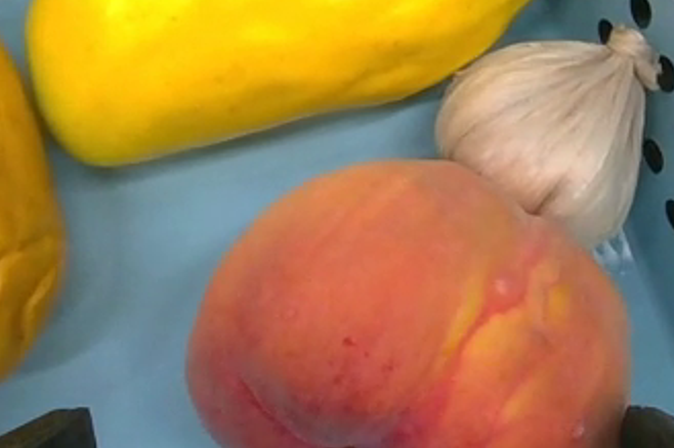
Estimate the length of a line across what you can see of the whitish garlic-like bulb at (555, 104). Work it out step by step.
True span ~ 3.9 cm
Endpoints: (479, 58), (640, 156)
Span in pixels = sqrt((640 - 479)**2 + (156 - 58)**2) = 188 px
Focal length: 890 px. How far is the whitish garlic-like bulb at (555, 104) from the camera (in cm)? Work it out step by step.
Distance from the camera = focal length * true span / span in pixels = 890 * 3.9 / 188 = 18.5 cm
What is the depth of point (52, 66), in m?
0.167
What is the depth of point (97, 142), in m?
0.173
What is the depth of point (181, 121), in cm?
17.3
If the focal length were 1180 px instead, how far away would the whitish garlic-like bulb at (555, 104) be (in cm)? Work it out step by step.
Distance from the camera = focal length * true span / span in pixels = 1180 * 3.9 / 188 = 24.5 cm
